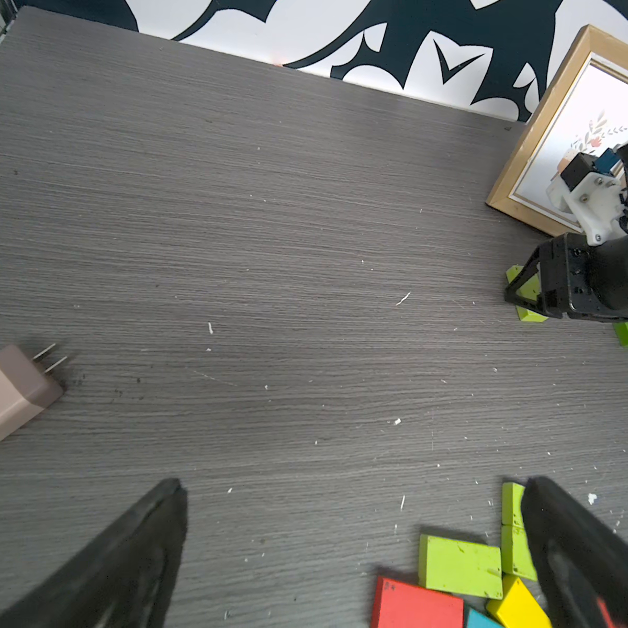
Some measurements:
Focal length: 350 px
- Gripper-to-red block at (407, 607) alignment offset, please. Answer in inches. A rough figure will do.
- right 2 inches, down 7 inches
- At what distance from the camera does the red block at (407, 607) appear in inches? A rough figure will do.
- 9 inches
